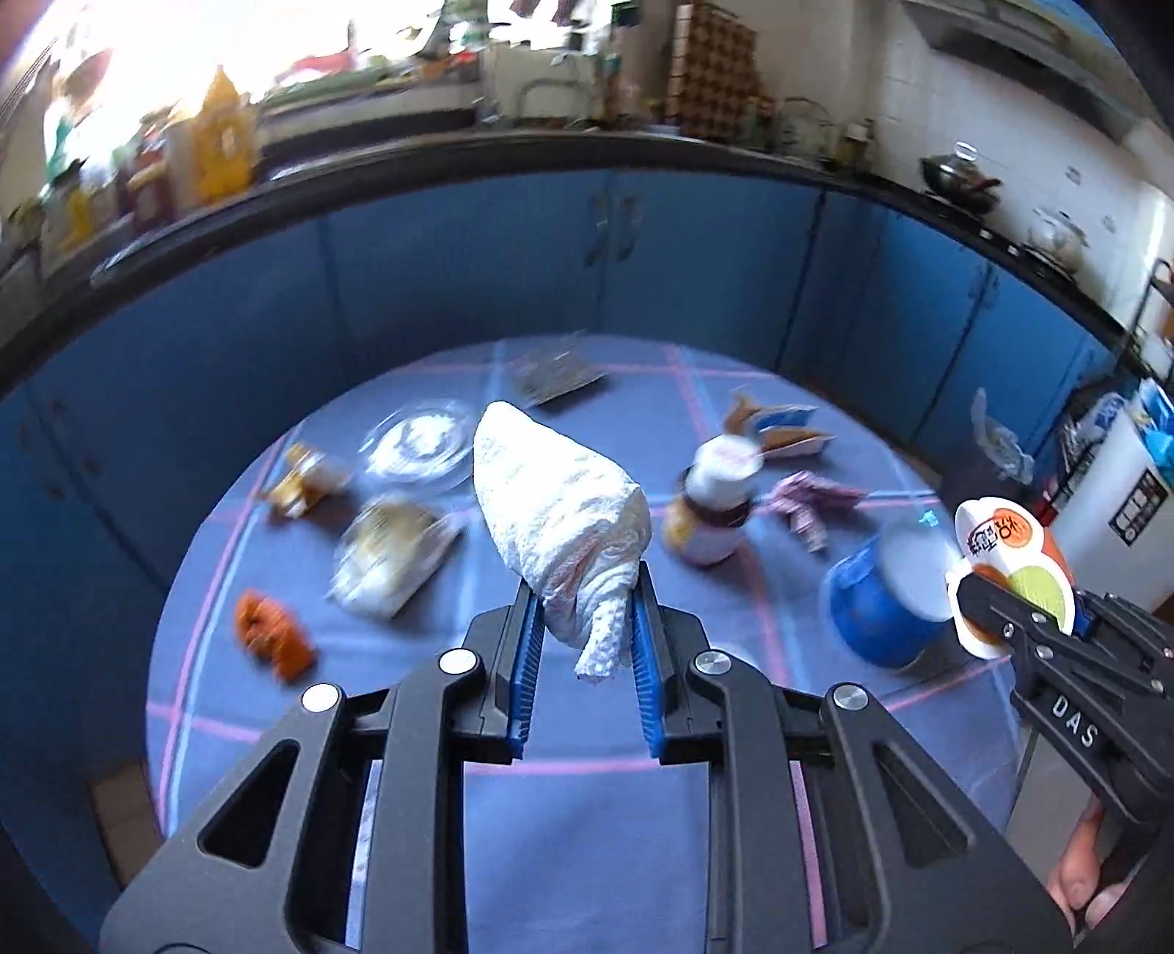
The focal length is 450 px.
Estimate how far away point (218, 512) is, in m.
0.25
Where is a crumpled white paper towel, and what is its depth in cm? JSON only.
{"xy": [560, 529], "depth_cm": 9.9}
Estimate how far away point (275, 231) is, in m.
0.30
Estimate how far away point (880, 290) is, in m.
1.14
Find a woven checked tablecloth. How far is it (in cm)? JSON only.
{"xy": [587, 843], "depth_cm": 14.3}
